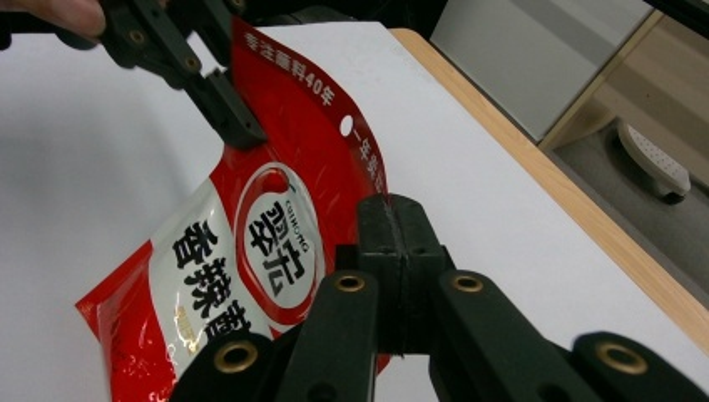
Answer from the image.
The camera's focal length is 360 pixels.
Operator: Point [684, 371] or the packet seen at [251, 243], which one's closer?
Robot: the packet seen at [251, 243]
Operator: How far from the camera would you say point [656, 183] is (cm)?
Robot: around 161.2 centimeters
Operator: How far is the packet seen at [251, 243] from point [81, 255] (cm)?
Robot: around 16.0 centimeters
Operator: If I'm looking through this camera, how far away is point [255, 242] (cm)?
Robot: around 18.0 centimeters
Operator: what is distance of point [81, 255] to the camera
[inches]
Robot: around 10.0 inches
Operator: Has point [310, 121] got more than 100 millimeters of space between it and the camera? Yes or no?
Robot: yes
